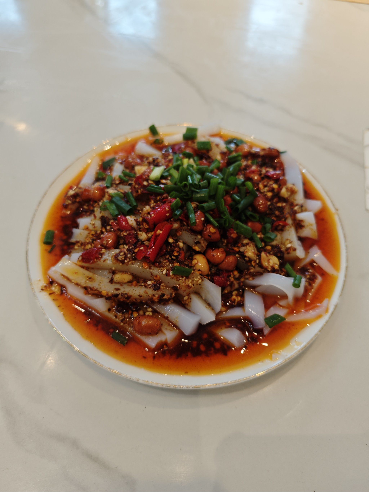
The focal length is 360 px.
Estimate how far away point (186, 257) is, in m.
0.241
